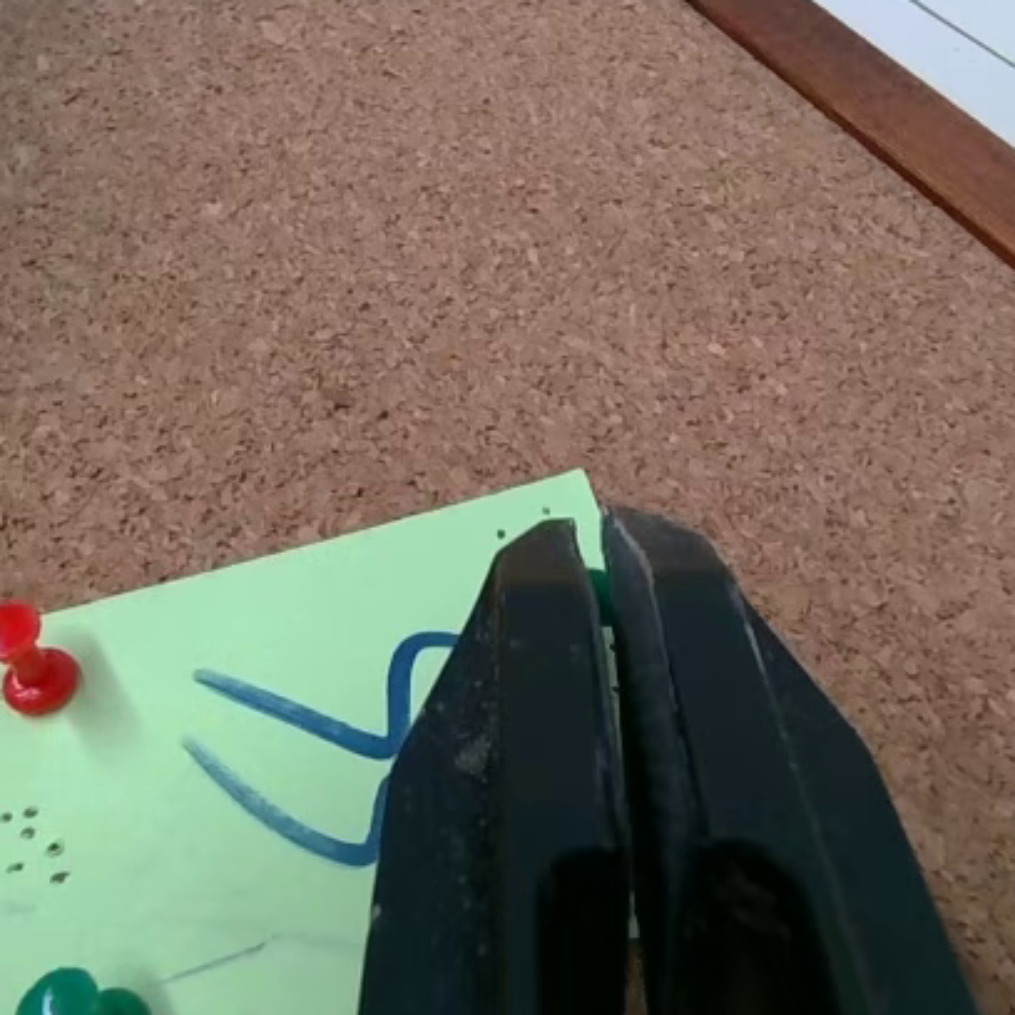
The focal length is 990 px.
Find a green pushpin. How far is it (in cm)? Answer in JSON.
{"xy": [65, 1006], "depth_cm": 8.9}
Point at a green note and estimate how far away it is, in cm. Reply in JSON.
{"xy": [120, 862], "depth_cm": 10.0}
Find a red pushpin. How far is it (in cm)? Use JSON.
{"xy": [43, 675], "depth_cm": 10.8}
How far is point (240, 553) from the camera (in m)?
0.12
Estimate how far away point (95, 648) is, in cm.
11.3
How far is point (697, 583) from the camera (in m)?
0.08
